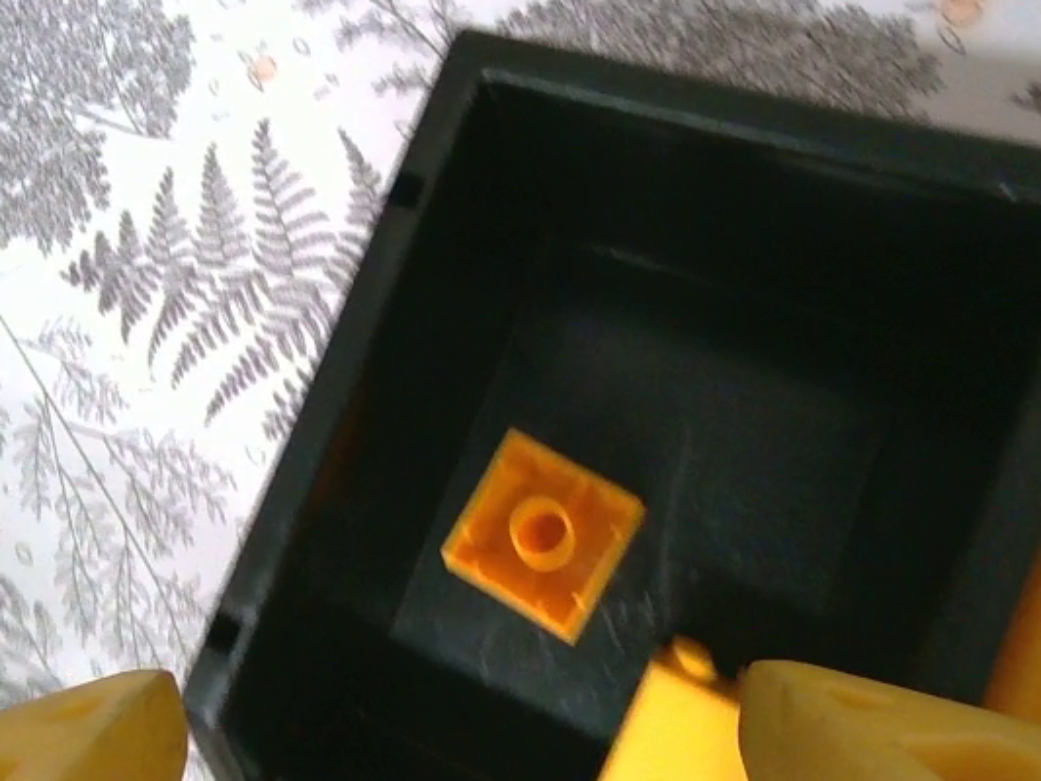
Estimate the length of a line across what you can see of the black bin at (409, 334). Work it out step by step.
Actual size ≈ 11.7 cm
Edges: (318, 369), (1007, 630)
Size in the image = √((1007 − 318)² + (630 − 369)²) = 737 px
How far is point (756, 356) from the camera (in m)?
0.20
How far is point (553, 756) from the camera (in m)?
0.19
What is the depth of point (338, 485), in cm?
14.9
